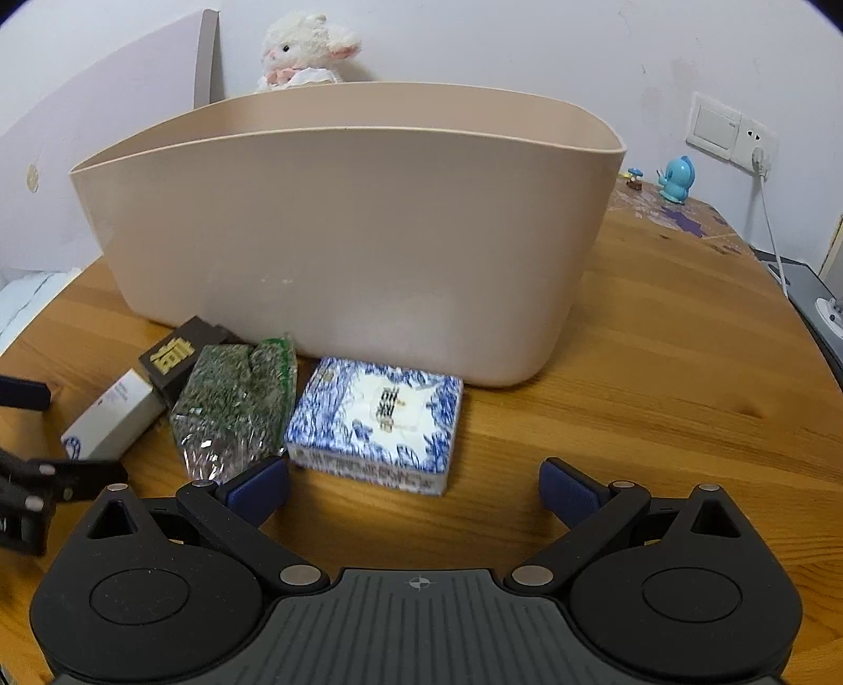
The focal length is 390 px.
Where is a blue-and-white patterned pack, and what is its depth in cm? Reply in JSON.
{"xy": [379, 424], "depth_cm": 14.5}
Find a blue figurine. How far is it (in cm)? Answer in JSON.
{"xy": [677, 179], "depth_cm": 41.0}
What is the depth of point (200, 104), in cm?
48.3
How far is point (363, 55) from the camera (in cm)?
45.8
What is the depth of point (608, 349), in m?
0.211
